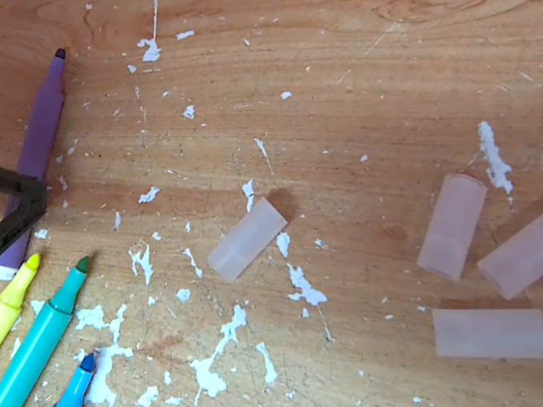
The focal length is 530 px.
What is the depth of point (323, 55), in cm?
25.7
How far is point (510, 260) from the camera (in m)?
0.19
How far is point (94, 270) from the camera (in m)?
0.27
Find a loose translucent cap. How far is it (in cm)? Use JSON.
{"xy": [246, 238], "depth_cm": 23.3}
